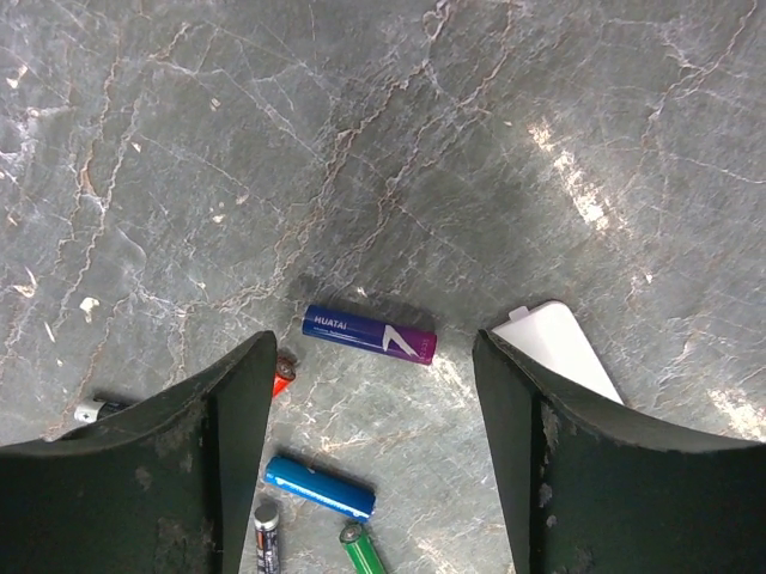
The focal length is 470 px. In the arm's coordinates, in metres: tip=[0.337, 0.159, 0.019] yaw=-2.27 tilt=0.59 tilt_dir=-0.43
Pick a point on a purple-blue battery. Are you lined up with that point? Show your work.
Purple-blue battery: pixel (408, 343)
Where the gripper would land: (373, 344)
Offset right in the image ≈ 0.011 m
Offset up in the image ≈ 0.001 m
Image right, in the arm's axes = (cos(yaw), sin(yaw)) = (cos(-2.27), sin(-2.27)) = (-0.644, -0.765)
Image up, in the arm's axes = (-sin(yaw), cos(yaw)) = (0.765, -0.644)
Move = offset right × image right + offset up × image up = 0.011 × (-0.644, -0.765) + 0.001 × (0.765, -0.644) = (-0.006, -0.009) m
New position = tip + move = (0.337, 0.159) + (-0.006, -0.009) = (0.331, 0.150) m
Length of the move = √((-0.006)² + (-0.009)²) = 0.011 m
Lined up (within 0.02 m)? 0.011 < 0.02, so yes
